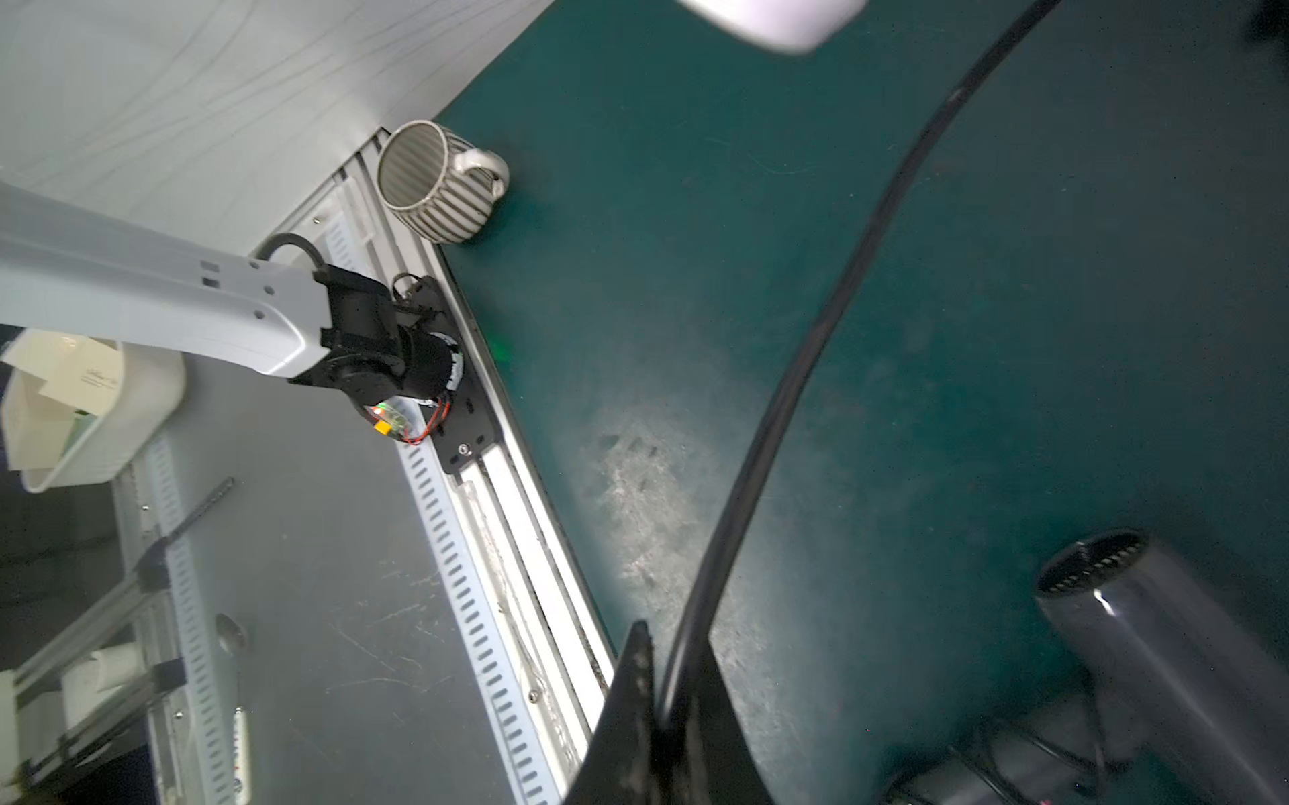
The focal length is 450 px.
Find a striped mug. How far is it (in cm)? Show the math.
Position in the image: (438, 184)
Edge pixels: (380, 155), (493, 213)
Size in the image = √((493 − 380)² + (213 − 155)²) = 127 px
Actual size ≈ 12.3 cm
Depth = focal length × actual size / size in the image = 450 × 12.3 / 127 = 43.6 cm
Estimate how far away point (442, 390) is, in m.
0.454
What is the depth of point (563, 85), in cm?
50.2
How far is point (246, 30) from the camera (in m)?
0.423
